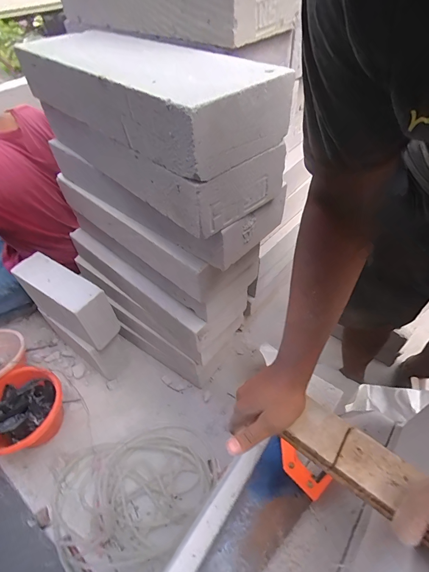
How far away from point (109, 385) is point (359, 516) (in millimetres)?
844

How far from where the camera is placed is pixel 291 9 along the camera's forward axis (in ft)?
1.752

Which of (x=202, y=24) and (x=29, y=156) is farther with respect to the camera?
(x=29, y=156)

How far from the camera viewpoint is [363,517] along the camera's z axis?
19.35 inches

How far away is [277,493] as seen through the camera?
0.510 m

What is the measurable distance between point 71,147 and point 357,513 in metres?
0.941

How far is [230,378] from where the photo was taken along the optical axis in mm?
1081

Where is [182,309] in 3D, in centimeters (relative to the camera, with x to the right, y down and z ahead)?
(-8.0, 5.9, 76.7)

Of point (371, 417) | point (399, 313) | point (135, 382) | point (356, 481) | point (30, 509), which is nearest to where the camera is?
point (356, 481)

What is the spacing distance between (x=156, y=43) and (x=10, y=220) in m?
0.630

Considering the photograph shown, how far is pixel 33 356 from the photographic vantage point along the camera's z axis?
3.791 ft

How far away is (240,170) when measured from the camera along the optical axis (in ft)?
1.534

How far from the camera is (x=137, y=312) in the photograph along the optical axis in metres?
0.979

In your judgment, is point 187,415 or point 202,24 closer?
point 202,24

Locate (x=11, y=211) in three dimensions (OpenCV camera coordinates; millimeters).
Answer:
(-586, -214, 886)

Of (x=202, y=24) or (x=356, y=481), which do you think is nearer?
(x=356, y=481)

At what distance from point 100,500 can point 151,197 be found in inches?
31.93

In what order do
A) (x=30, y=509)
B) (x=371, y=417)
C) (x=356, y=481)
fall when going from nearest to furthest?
1. (x=356, y=481)
2. (x=371, y=417)
3. (x=30, y=509)

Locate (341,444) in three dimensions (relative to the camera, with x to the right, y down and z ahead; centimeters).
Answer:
(14.6, 18.3, 35.5)

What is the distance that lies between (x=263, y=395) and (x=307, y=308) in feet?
0.386

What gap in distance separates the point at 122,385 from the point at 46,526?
406mm

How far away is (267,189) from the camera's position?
54.1 centimetres

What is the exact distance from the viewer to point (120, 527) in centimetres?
79.5
